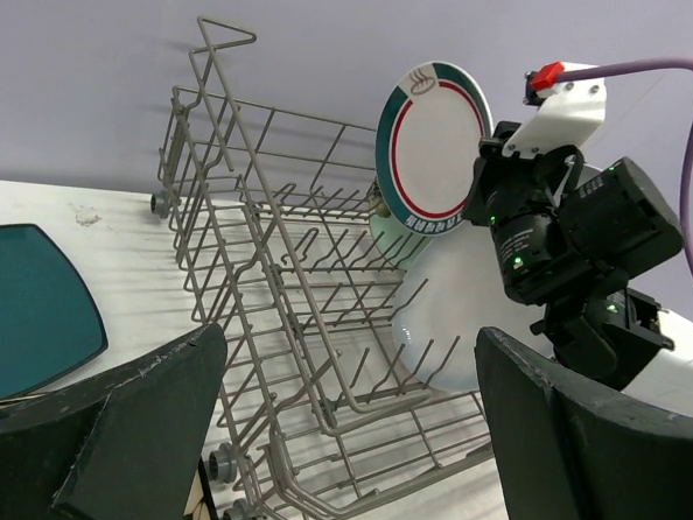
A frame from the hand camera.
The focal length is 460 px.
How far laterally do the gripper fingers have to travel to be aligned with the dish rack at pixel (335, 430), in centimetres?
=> Estimate: 1.3 cm to the left.
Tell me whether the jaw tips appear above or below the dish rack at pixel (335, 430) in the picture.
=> The jaw tips appear above the dish rack at pixel (335, 430) in the picture.
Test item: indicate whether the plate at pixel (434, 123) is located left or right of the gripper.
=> For the plate at pixel (434, 123), it's right.
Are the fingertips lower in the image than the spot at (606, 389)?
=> No.
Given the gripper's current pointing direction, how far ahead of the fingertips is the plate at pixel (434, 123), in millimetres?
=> Around 397 mm to go.
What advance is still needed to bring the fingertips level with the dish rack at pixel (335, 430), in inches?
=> 1.2 in forward.
